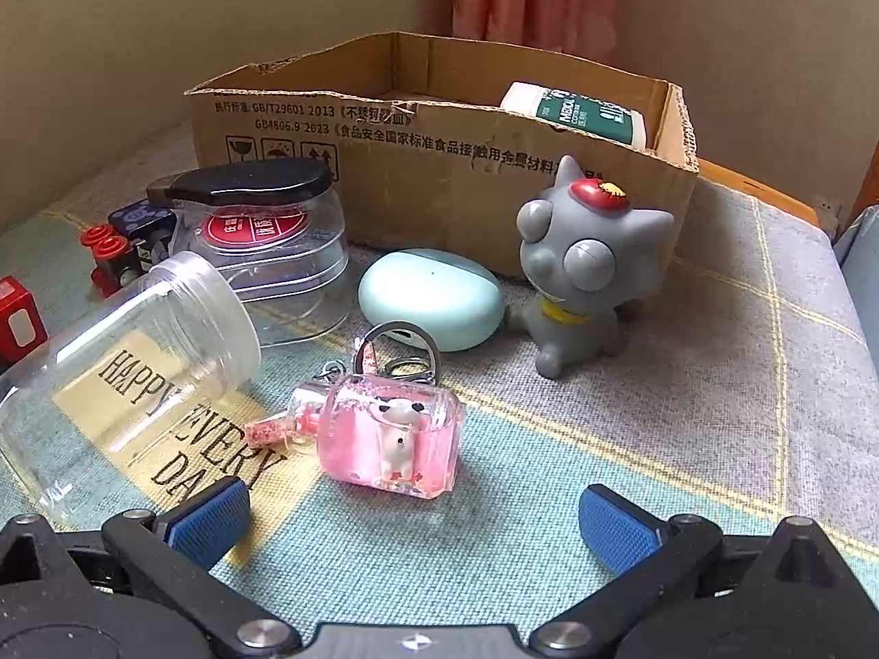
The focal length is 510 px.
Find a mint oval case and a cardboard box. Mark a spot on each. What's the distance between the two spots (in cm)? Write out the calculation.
Mint oval case: pixel (429, 299), depth: about 19.3 cm
Cardboard box: pixel (433, 151), depth: about 20.3 cm
Gap in the image plane: about 6.5 cm
Depth gap = 20.3 - 19.3 = 1.0 cm
Distance = sqrt(gap in the image plane^2 + depth gap^2) = sqrt(6.5^2 + 1.0^2) = 6.6 cm
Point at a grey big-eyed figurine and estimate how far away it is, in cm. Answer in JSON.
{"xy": [576, 264], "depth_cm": 15.9}
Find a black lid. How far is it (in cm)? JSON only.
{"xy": [268, 181], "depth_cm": 19.7}
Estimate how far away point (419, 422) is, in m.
0.14
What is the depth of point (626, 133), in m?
0.24
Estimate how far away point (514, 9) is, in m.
0.61
